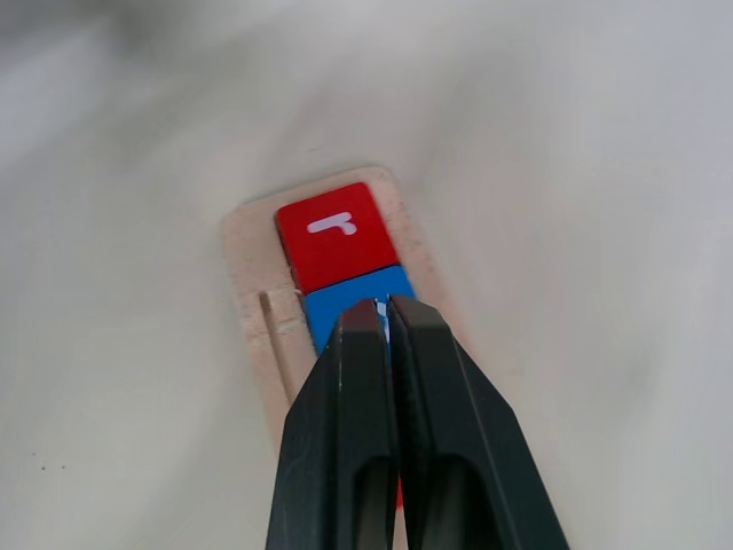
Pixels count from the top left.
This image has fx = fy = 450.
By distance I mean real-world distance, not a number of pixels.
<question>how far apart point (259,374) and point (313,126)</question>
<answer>Straight line: 4 in.</answer>
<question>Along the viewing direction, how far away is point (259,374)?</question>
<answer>Depth: 5 in.</answer>
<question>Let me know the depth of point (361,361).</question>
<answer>3 in or so.</answer>
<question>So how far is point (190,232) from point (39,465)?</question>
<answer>Best guess: 3 in.</answer>
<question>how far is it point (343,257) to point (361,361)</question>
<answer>Straight line: 3 in.</answer>
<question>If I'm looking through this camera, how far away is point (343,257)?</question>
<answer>6 in.</answer>
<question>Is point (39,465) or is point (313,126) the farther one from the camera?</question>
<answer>That would be point (313,126).</answer>
